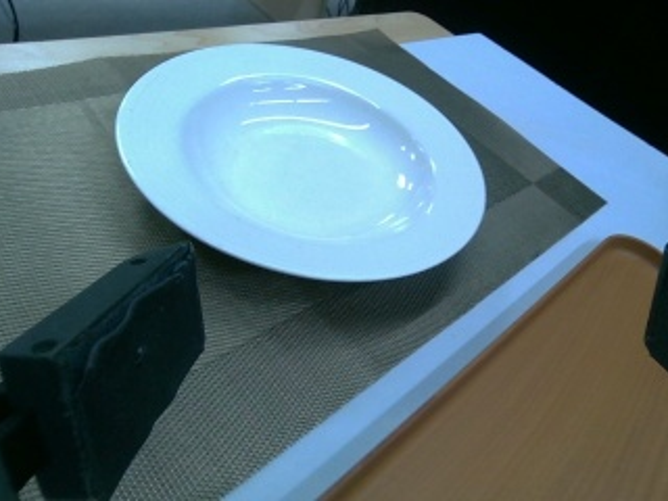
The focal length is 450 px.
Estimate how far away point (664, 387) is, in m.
0.261
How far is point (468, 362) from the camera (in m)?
0.227
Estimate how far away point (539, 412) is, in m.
0.226
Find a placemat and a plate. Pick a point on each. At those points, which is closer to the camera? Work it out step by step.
Placemat: pixel (44, 216), depth ≈ 22.4 cm
Plate: pixel (291, 155), depth ≈ 30.0 cm
Comparison: 22.4 < 30.0
Closer to the camera: placemat
